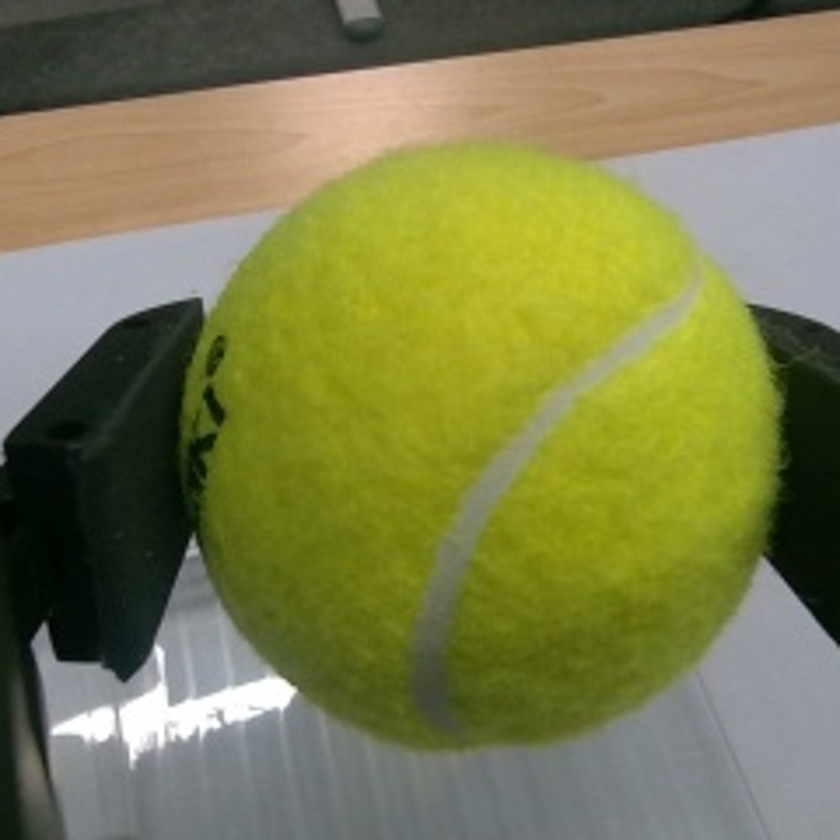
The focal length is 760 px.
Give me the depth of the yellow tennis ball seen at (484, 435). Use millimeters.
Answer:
Depth: 54 millimeters.
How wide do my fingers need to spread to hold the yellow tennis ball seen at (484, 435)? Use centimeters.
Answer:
Around 5.0 centimeters across.
